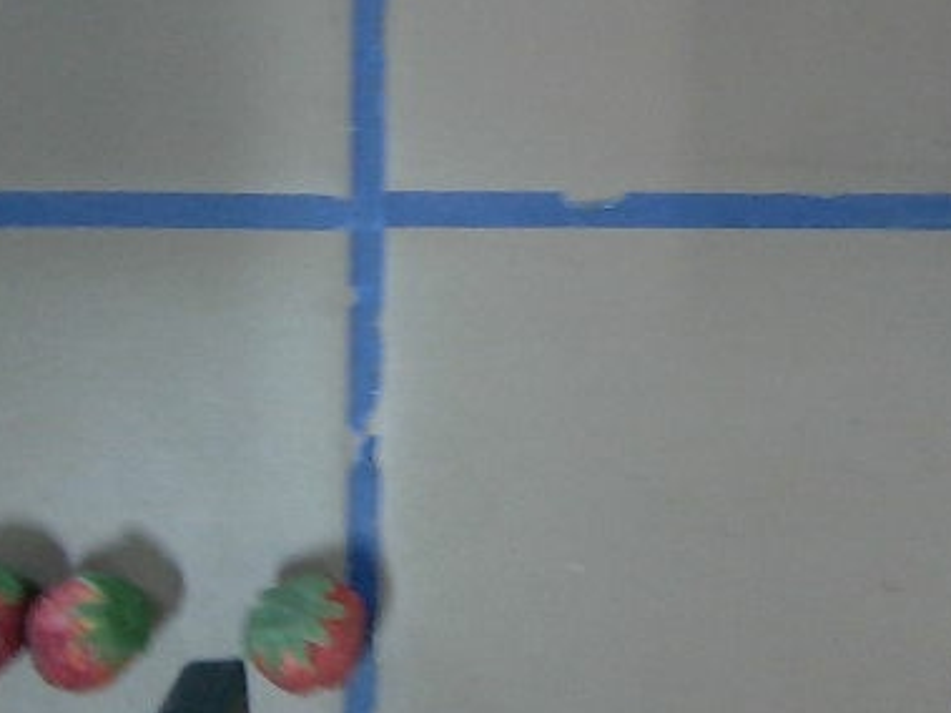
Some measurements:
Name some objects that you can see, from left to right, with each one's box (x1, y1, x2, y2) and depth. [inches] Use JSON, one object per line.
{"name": "red strawberry", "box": [25, 572, 153, 690], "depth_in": 12.2}
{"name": "red strawberry", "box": [246, 572, 366, 693], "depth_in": 12.1}

